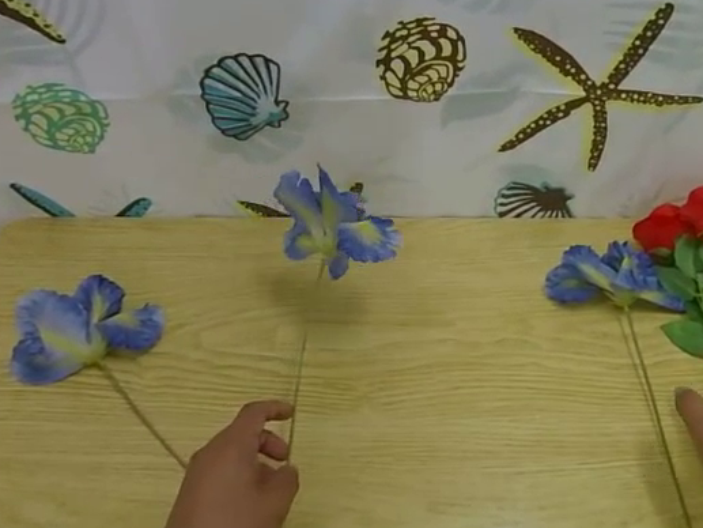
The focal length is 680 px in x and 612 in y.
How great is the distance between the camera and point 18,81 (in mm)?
646

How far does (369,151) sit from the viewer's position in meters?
0.702

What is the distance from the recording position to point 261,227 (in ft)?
2.547

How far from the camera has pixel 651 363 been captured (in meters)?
0.629

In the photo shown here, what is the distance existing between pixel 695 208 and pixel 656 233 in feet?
0.173

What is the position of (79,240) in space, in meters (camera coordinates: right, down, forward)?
(-0.285, -0.030, 0.762)

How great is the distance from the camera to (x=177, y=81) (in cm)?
64.7

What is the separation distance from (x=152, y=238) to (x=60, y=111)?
0.171 m

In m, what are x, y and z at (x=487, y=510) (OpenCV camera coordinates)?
(0.107, 0.210, 0.549)

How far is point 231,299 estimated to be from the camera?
703mm

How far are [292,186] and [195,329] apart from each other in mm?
198

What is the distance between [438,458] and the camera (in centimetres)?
58.2

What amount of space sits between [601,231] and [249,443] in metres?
0.475

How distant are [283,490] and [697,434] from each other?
288 millimetres

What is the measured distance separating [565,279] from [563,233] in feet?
0.311

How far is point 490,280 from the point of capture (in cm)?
70.9

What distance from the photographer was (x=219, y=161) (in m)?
0.726

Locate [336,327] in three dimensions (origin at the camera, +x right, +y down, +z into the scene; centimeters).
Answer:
(-1.3, 6.6, 67.7)
